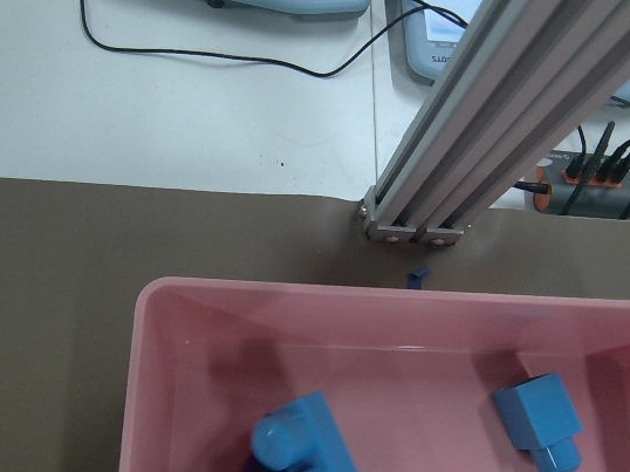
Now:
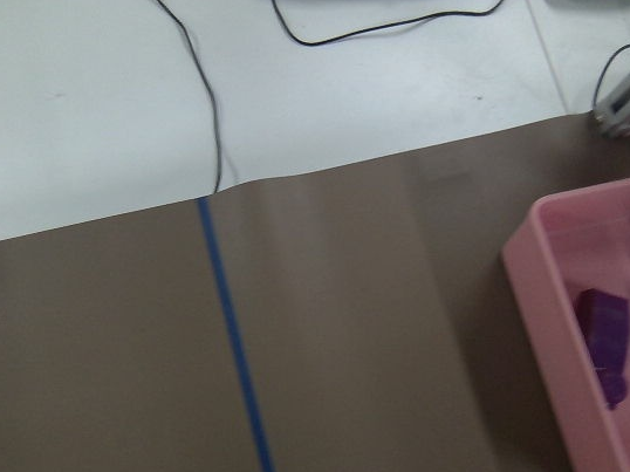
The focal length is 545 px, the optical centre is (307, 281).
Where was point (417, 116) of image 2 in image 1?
[200, 162]
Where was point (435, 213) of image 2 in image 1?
[110, 271]
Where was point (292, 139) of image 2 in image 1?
[36, 145]
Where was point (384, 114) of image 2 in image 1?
[162, 148]
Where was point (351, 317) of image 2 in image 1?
out of view
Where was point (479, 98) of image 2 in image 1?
[281, 164]
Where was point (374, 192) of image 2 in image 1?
[40, 221]
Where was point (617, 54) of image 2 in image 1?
hidden
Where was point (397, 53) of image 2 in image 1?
[204, 86]
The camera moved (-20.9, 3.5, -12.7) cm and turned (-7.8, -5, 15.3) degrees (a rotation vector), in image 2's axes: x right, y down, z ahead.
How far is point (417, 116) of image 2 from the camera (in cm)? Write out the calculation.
In image 1: (200, 162)
Lens distortion: small
With the camera's turn undone = (200, 162) rotated by (7.8, 5, -15.3) degrees = (207, 112)
Disparity in x = 207 - 417 = -210 px
Pixels from centre = 207 - 307 = -100 px
Depth = (focal length * move right - pixels from centre * move ahead) / disparity = (545 * (-20.9) - (-100) * (-12.7)) / (-210) = (-11390.5 - 1270) / (-210) = -12660.5 / (-210) = 60.3 cm
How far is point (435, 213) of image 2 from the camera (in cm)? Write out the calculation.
In image 1: (110, 271)
Lens distortion: small
With the camera's turn undone = (110, 271) rotated by (7.8, 5, -15.3) degrees = (155, 244)
Disparity in x = 155 - 435 = -280 px
Pixels from centre = 155 - 307 = -152 px
Depth = (focal length * move right - pixels from centre * move ahead) / disparity = (545 * (-20.9) - (-152) * (-12.7)) / (-280) = (-11390.5 - 1930.4) / (-280) = -13320.9 / (-280) = 47.6 cm
